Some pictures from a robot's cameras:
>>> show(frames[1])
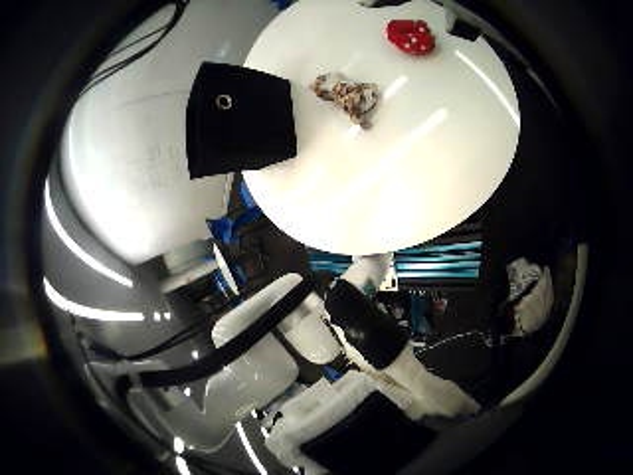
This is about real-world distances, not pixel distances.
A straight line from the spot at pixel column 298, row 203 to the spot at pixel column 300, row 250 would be 159 centimetres long.
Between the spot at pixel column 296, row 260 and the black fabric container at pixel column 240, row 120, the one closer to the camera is the black fabric container at pixel column 240, row 120.
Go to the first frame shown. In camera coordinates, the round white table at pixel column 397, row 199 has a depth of 29 centimetres.
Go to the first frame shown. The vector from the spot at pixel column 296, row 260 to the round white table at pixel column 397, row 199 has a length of 200 centimetres.
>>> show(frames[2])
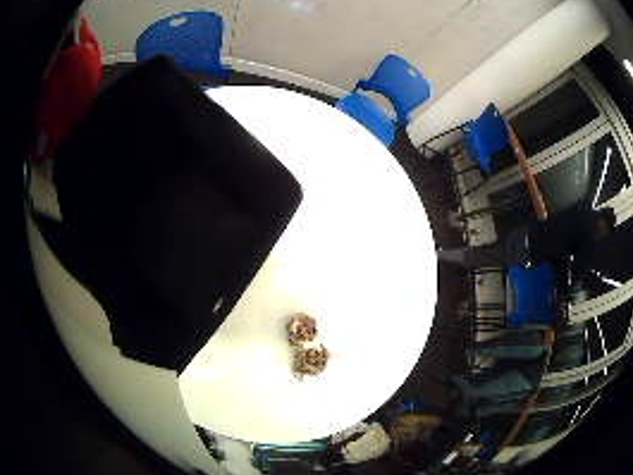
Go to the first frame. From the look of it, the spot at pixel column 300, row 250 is 205 centimetres from the camera.
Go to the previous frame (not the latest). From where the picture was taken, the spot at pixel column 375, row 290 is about 31 centimetres away.
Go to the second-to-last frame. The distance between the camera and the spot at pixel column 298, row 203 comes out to 50 centimetres.
